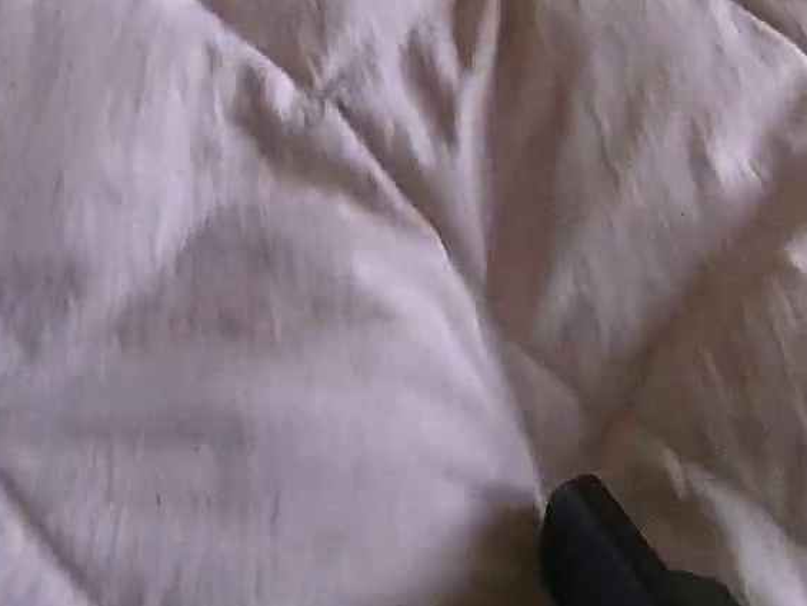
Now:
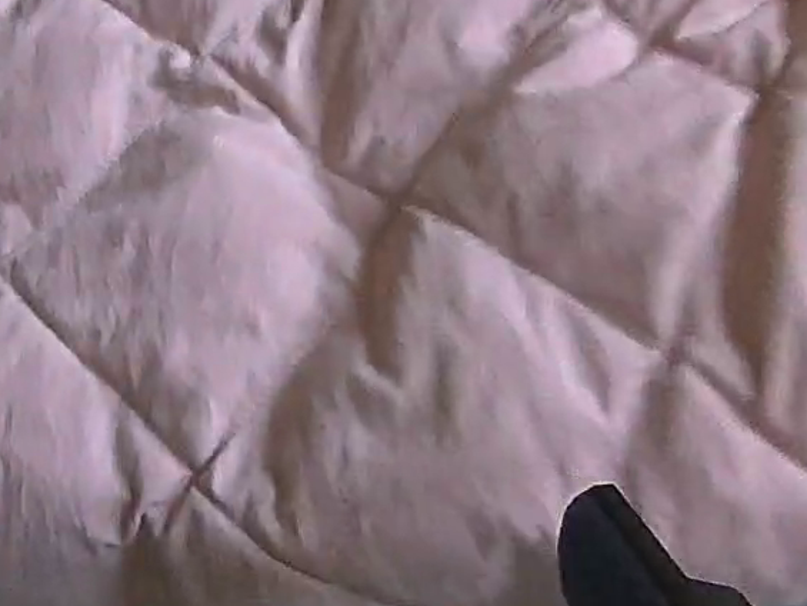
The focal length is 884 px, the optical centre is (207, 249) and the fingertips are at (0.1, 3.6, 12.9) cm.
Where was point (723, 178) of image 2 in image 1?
out of view
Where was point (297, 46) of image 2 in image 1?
[472, 112]
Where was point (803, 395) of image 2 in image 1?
out of view
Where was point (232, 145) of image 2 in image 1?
[372, 277]
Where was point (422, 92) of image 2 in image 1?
[652, 228]
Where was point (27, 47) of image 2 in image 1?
[22, 15]
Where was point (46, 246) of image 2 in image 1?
[51, 404]
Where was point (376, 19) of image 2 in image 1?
[595, 88]
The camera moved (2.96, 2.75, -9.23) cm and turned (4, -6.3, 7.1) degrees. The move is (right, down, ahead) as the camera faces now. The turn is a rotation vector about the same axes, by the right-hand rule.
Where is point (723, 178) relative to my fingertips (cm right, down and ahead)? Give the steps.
In image 1: out of view, so can't triangulate
Depth: about 15.8 cm
Right of the camera: about 10.5 cm
Down from the camera: about -1.4 cm
Offset = (right, down, depth) - fingertips = (10.5, -1.4, 15.8) - (0.1, 3.6, 12.9) = (10.4, -5.0, 2.9) cm
Between the fingers? no
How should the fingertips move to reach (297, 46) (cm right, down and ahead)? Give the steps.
In image 1: (472, 112)
Lens distortion: small
Corrected for the turn = (472, 112) rotated by (-4, 6.3, -7.1) degrees = (563, 132)
Parallax in x = 563 - 297 = 266 px
Pixels from centre = 563 - 207 = 356 px
Depth = (focal length * move right - pixels from centre * move ahead) / parallax = (884 * 2.96 - 356 * (-9.23)) / 266 = (2616.64 - (-3285.88)) / 266 = 5902.52 / 266 = 22.2 cm
Right of the camera = (x - centre x) * depth / focal length = (297 - 207) * 22.2 / 884 = 2.3 cm
Down from the camera = (y - centre y) * depth / focal length = (46 - 249) * 22.2 / 884 = -5.1 cm
Offset = (right, down, depth) - fingertips = (2.3, -5.1, 22.2) - (0.1, 3.6, 12.9) = (2.2, -8.7, 9.3) cm
Between the fingers? no
